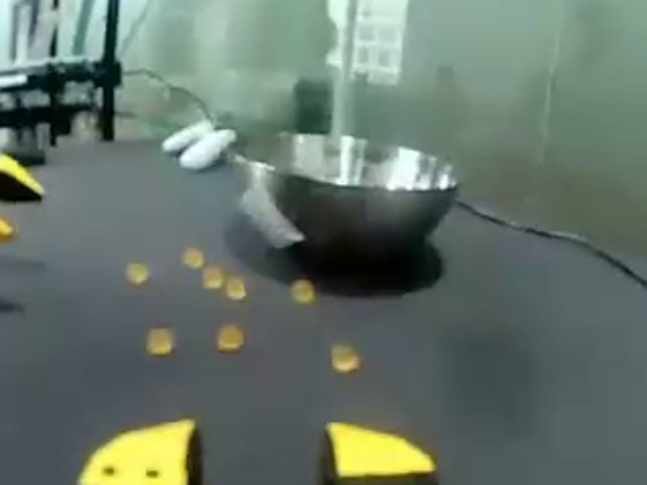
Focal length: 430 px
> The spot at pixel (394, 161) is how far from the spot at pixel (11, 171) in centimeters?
35.1 cm
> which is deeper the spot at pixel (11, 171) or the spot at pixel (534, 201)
the spot at pixel (534, 201)
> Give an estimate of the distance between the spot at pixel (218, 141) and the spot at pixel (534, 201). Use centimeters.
50.8 cm
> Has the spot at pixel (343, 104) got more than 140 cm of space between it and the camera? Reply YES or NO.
NO
